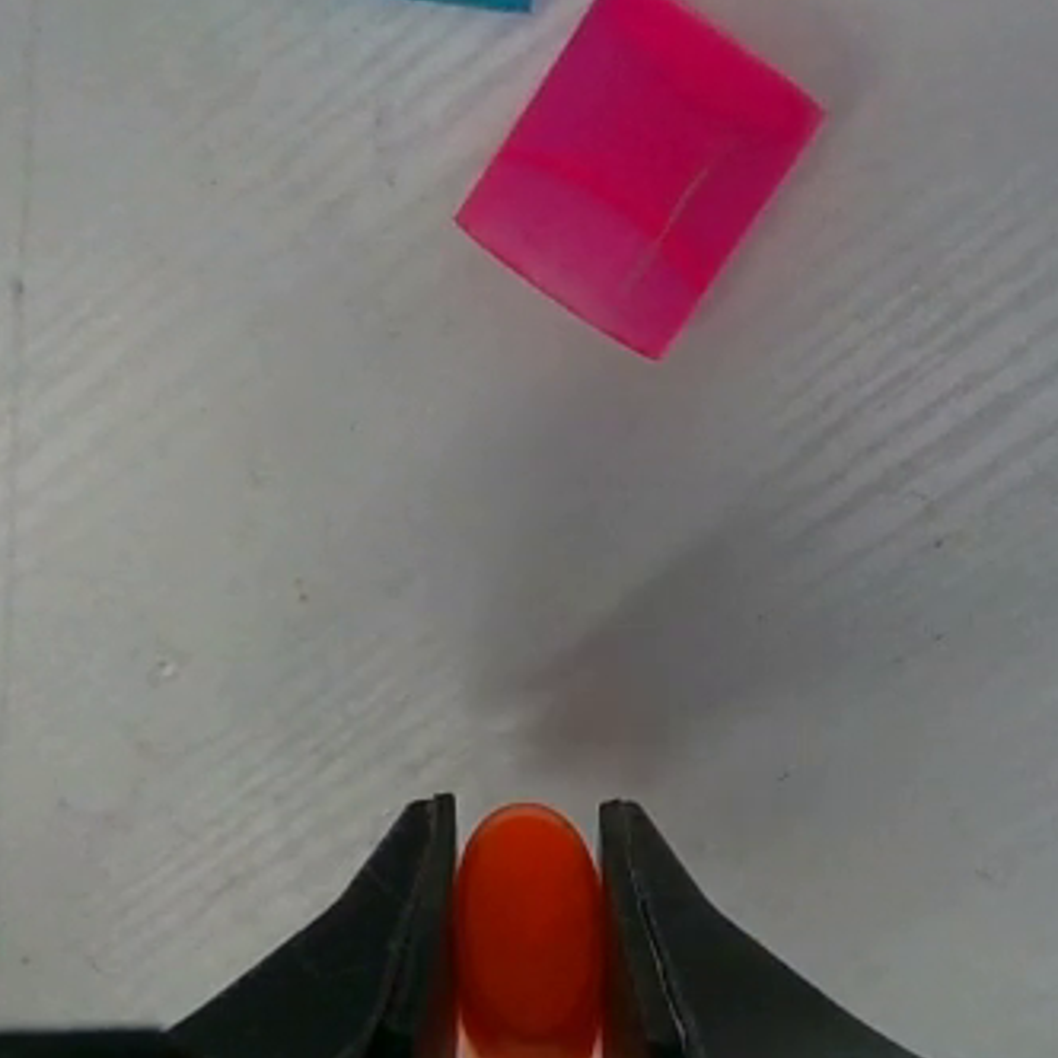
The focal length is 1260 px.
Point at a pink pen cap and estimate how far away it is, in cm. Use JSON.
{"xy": [661, 135], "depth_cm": 12.6}
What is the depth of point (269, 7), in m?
0.134
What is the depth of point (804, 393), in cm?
14.6
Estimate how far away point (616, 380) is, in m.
0.147
